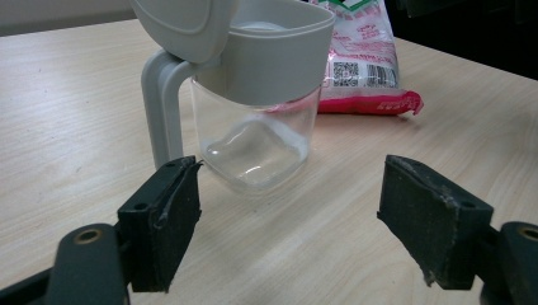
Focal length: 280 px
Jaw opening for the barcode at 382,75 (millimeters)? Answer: roughly 25 mm
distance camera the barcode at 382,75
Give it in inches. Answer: 9.5 in or so.
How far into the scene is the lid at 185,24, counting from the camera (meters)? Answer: I'd estimate 0.109 m.
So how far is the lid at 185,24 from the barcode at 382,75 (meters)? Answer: Straight line: 0.188 m.
